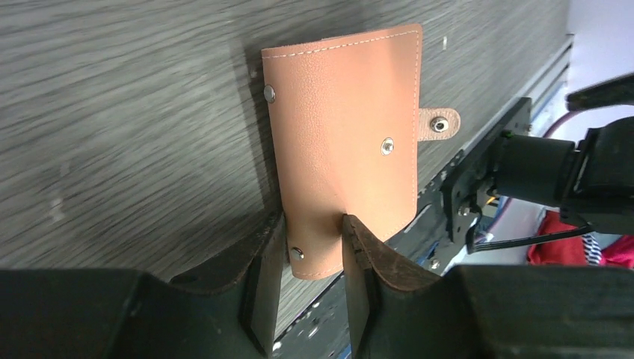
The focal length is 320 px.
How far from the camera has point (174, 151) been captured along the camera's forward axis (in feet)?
0.367

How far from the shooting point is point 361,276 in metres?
0.085

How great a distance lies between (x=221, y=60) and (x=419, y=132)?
0.130 metres

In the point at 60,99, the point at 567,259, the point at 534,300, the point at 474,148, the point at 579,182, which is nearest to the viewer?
the point at 534,300

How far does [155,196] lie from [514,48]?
36.1cm

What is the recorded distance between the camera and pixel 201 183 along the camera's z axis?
12.2cm

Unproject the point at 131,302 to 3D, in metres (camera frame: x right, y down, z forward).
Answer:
(-0.020, 0.013, 0.035)

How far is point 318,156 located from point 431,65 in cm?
13.7

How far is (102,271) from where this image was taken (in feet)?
0.114

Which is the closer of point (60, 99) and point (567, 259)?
point (60, 99)

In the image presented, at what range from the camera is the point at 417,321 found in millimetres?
50

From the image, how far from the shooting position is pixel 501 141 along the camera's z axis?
31.0 centimetres

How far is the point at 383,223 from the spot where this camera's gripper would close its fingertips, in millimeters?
42

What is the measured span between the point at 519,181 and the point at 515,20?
15.6 centimetres

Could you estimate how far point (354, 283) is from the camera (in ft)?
0.338

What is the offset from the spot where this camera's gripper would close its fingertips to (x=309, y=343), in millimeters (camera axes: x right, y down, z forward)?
(-2, 79, 42)

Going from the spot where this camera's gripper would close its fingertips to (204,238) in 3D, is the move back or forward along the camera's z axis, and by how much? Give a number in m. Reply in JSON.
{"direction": "back", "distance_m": 0.022}

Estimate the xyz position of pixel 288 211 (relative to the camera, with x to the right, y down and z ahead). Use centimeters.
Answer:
(-1.2, 1.3, 14.4)

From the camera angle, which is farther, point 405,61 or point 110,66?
point 405,61

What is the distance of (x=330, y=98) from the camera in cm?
12.3

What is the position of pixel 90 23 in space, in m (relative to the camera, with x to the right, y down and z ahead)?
(-0.062, -0.043, 0.088)

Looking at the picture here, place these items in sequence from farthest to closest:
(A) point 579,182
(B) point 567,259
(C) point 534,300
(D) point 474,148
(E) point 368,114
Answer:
(B) point 567,259 → (D) point 474,148 → (A) point 579,182 → (E) point 368,114 → (C) point 534,300

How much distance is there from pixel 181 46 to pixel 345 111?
63 mm

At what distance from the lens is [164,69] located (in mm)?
104

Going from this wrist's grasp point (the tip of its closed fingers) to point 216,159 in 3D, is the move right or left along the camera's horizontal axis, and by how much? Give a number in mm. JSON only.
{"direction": "left", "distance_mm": 36}

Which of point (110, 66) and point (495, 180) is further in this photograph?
point (495, 180)

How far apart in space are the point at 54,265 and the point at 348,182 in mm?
106
